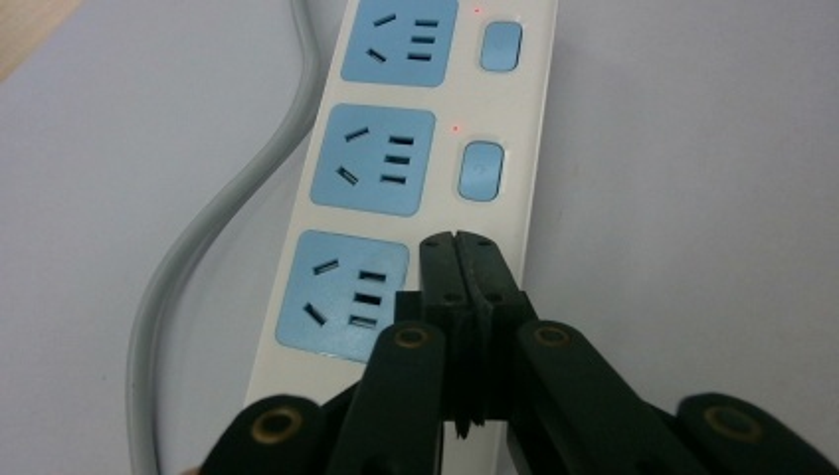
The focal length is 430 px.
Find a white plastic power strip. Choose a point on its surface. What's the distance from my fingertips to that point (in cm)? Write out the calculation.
Where the fingertips would meet: pixel (456, 266), depth ≈ 11.4 cm
White plastic power strip: pixel (416, 149), depth ≈ 13.0 cm
Forward = object depth - fingertip depth = 13.0 - 11.4 = 1.6 cm
Right of the fingertips ≈ -1.0 cm
Down from the fingertips ≈ -3.4 cm
Total distance = sqrt(forward^2 + right^2 + down^2) = sqrt(1.6^2 + (-1.0)^2 + (-3.4)^2) = 3.9 cm
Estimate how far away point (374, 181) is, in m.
0.13
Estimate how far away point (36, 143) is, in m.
0.20
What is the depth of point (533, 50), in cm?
13.3
